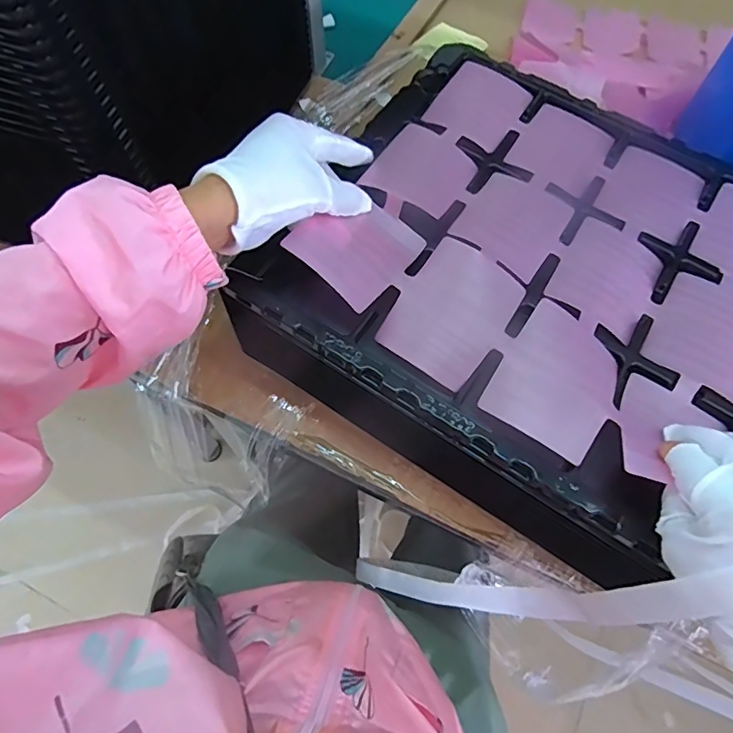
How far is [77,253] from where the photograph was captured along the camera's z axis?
25.7 cm

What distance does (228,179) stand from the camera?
0.928 feet

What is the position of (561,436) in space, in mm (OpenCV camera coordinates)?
(121, 44, 309)

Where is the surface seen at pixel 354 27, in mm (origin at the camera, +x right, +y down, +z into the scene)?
(-16, -456, 672)

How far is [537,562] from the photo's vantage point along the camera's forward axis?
1.238 ft

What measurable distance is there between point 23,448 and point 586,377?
333mm

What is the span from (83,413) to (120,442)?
0.123 m

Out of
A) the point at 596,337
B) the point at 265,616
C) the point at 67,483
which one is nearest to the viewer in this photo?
the point at 596,337

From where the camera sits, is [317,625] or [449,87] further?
[449,87]

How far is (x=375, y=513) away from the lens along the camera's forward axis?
3.521 feet

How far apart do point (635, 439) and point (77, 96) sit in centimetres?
38.4

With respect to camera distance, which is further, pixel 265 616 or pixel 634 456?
pixel 265 616

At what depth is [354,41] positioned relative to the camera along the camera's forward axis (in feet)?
2.181

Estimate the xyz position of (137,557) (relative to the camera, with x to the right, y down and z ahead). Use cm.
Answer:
(-47.5, 39.5, 103.3)

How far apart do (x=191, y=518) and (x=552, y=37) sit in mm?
1071

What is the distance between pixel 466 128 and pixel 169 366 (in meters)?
0.323

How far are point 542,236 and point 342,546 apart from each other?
0.478 m

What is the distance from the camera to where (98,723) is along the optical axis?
0.203 meters

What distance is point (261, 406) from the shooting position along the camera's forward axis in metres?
0.419

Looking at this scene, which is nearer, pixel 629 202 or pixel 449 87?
pixel 629 202

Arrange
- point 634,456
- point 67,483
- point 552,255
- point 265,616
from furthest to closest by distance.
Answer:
point 67,483, point 265,616, point 552,255, point 634,456

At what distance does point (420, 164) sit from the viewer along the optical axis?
390 millimetres

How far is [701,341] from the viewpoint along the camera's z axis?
35.6cm
